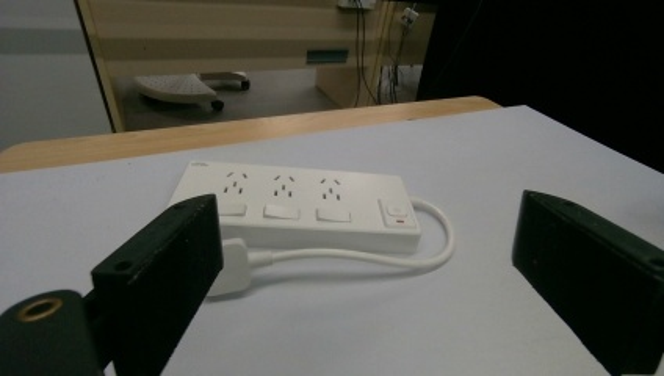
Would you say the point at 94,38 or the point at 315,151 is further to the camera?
the point at 94,38

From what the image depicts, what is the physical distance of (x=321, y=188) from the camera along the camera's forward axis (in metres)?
0.320

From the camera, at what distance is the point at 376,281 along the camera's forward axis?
275 mm

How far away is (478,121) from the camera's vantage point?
22.26 inches

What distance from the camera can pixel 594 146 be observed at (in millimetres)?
549

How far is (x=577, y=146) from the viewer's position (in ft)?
1.772

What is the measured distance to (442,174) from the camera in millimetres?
417

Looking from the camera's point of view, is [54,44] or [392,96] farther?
[392,96]

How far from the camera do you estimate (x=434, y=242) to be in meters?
0.317

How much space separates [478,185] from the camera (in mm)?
409

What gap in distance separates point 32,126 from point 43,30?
1.099ft

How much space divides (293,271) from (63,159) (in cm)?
30.6

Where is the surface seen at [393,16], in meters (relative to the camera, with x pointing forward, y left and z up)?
(1.580, -0.287, 0.803)

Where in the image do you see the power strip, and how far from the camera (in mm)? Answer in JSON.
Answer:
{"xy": [298, 206], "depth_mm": 297}

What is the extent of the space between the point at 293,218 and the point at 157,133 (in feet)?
0.889

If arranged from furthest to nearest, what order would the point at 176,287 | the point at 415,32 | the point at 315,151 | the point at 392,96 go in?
the point at 392,96 → the point at 415,32 → the point at 315,151 → the point at 176,287

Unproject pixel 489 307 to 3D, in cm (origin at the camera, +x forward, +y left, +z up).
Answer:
(26.9, -12.5, -9.5)

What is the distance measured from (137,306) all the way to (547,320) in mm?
301
